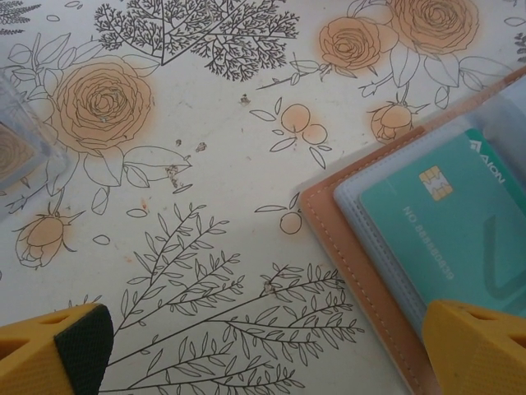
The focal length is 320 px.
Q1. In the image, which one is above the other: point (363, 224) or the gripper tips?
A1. Point (363, 224).

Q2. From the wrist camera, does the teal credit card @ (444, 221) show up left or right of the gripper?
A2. Right.

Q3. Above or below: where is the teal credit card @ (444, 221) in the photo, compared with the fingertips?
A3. Above.

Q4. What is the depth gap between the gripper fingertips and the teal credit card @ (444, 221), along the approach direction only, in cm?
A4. 2.7 cm.

